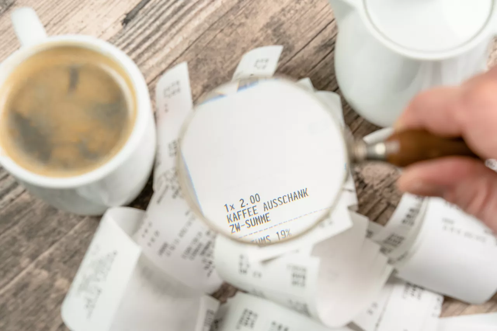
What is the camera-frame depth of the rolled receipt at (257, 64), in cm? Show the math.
Edges: (232, 79), (282, 46)
Actual size across the line of sight ≈ 5.5 cm
Size in the image = sqrt((282 - 232)^2 + (79 - 46)^2) = 60 px
Focal length ≈ 470 px
Distance = focal length * actual size / size in the image = 470 * 5.5 / 60 = 43.1 cm
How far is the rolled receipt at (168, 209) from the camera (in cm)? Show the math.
Edges: (172, 67), (208, 293)
Actual size across the line of sight ≈ 19.9 cm
Size in the image = sqrt((208 - 172)^2 + (293 - 67)^2) = 229 px
Distance = focal length * actual size / size in the image = 470 * 19.9 / 229 = 40.8 cm
